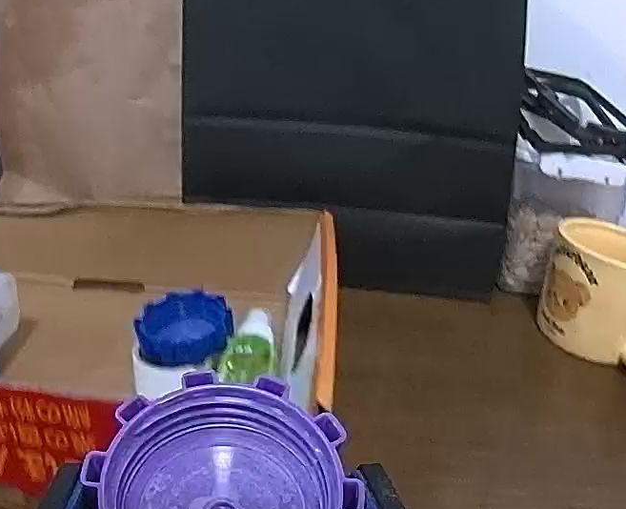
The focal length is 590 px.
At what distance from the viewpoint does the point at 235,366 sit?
0.295m

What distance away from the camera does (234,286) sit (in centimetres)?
42.8

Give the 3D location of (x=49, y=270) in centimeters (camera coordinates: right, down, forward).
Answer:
(-20.6, 0.9, 42.7)

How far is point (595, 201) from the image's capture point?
16.90 inches

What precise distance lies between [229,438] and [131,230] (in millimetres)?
324

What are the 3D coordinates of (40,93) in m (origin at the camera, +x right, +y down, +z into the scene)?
(-0.239, -0.151, 0.475)

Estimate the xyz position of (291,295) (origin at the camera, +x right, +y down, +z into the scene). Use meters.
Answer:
(-0.016, 0.029, 0.427)

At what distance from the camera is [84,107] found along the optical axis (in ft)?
1.541

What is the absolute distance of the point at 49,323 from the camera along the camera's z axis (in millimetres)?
375

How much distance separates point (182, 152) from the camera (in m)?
0.439

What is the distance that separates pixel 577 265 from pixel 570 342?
0.055m

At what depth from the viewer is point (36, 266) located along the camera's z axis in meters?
0.427

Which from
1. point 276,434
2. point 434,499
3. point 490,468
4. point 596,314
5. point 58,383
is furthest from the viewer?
point 596,314

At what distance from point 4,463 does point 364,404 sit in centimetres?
19.4

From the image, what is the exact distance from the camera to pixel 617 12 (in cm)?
46.9

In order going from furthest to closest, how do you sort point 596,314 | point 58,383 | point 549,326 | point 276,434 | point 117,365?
point 549,326, point 596,314, point 117,365, point 58,383, point 276,434

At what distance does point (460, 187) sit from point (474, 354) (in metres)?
0.125

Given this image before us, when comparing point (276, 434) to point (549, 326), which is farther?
point (549, 326)

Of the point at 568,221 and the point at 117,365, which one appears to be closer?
the point at 117,365

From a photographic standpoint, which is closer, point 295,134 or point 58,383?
point 58,383

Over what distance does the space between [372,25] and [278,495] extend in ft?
1.187

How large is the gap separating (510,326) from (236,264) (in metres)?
0.208

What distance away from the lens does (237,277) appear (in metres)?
0.425
